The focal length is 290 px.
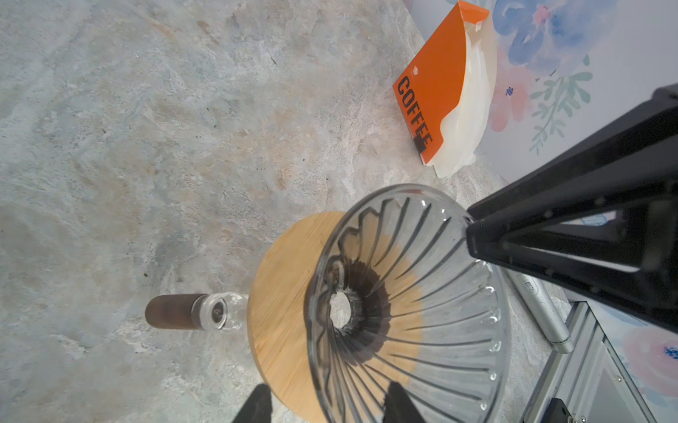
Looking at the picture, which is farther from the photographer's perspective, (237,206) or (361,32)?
(361,32)

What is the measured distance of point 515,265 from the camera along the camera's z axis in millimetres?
129

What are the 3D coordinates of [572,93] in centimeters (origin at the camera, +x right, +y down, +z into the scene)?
(35.2, -16.4, 45.7)

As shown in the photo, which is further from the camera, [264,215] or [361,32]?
[361,32]

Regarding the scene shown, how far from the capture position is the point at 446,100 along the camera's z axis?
375 mm

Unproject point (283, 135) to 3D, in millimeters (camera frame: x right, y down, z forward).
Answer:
(-65, -80, 332)

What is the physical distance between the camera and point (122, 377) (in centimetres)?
20.1

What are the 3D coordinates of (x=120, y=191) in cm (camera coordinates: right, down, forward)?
(-18.5, -1.5, 23.7)

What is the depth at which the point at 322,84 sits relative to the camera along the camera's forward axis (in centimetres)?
38.4

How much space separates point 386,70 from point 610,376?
0.640 m

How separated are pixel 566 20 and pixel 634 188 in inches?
18.59

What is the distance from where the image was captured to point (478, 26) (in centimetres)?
35.2

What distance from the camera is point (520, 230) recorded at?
0.401ft

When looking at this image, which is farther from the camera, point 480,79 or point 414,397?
point 480,79

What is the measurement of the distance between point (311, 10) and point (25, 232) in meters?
0.395

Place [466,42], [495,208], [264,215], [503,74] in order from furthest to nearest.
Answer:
[503,74] > [466,42] > [264,215] > [495,208]

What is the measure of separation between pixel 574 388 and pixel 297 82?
23.86 inches

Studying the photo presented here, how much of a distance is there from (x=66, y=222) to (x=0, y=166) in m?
0.056

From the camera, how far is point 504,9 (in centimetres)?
47.9

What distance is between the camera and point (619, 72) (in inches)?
16.30

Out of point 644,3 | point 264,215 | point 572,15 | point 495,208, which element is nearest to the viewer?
point 495,208

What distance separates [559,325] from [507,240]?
430 millimetres

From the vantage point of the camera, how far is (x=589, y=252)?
0.447ft
